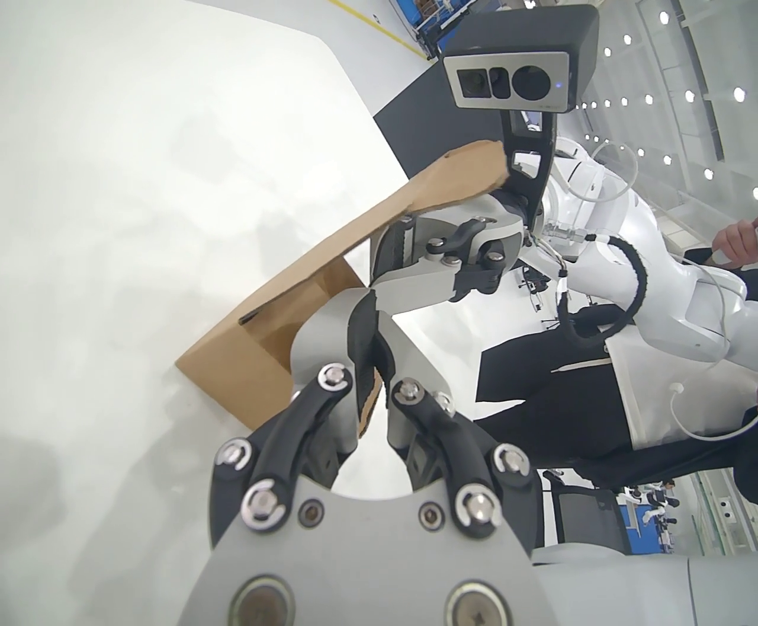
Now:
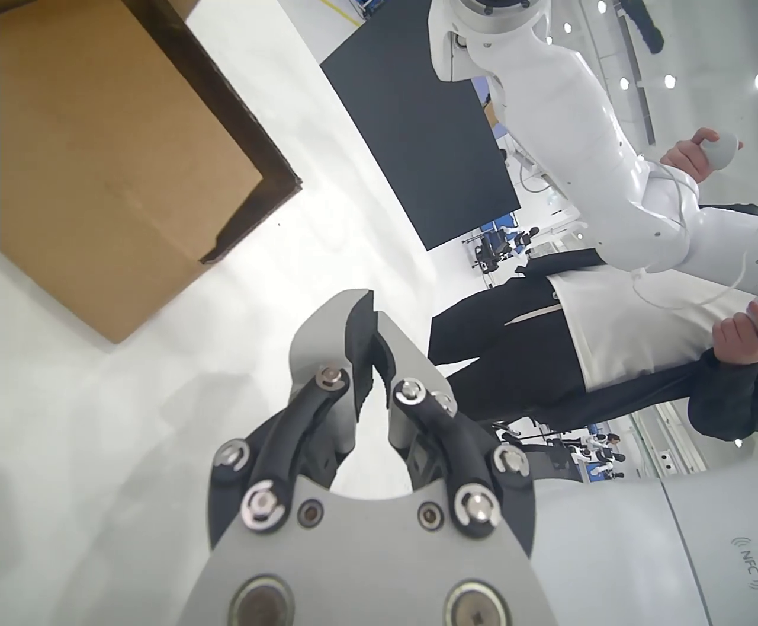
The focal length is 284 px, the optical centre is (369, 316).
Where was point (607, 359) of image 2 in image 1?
[656, 418]
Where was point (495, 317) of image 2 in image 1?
[544, 362]
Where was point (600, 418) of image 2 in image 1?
[644, 479]
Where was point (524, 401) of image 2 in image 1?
[569, 452]
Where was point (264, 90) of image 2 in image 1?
[345, 193]
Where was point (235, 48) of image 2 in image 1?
[323, 159]
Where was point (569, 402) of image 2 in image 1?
[615, 458]
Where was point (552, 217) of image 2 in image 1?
hidden
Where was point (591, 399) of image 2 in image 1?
[638, 457]
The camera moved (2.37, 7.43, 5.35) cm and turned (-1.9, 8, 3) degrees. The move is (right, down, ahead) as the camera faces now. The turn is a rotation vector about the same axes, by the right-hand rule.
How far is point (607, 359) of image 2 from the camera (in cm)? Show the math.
Same point in image 1: (656, 418)
Lens distortion: too large to triangulate
Estimated depth ≈ 59.5 cm
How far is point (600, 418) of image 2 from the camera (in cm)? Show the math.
Same point in image 1: (644, 479)
Lens distortion: too large to triangulate
Estimated depth ≈ 61.1 cm
